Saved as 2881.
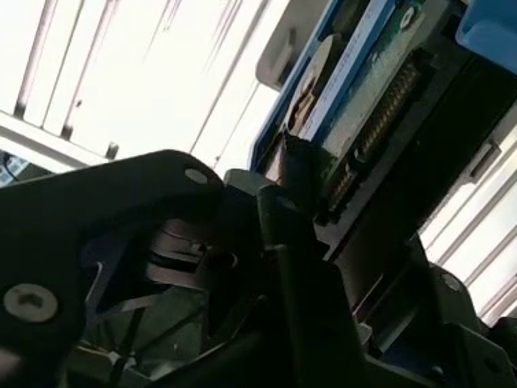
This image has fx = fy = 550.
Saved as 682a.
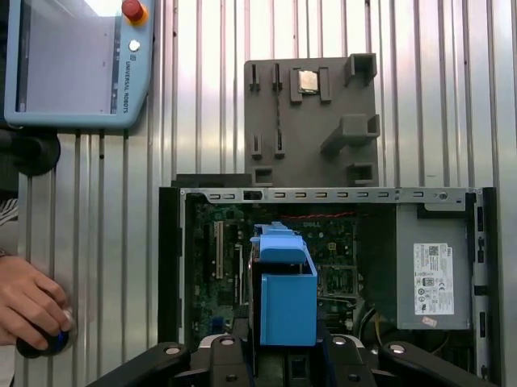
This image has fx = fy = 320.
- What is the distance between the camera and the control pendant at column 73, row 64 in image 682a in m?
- About 0.498 m.
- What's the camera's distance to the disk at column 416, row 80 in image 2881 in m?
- 0.111 m, roughly.
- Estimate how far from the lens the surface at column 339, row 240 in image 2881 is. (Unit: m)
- The camera is 0.129 m from the surface at column 339, row 240 in image 2881.
